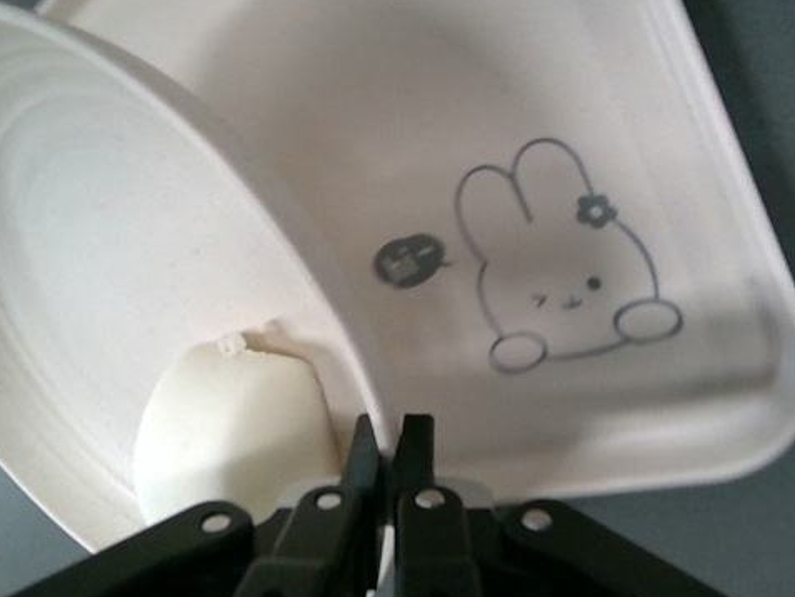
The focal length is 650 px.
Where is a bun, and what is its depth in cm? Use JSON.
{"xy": [229, 424], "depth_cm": 17.1}
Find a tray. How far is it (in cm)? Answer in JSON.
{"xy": [554, 49], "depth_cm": 16.0}
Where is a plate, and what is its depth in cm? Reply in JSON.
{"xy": [55, 249], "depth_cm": 21.4}
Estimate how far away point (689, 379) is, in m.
0.168
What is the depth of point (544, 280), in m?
0.180
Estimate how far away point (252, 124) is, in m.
0.212
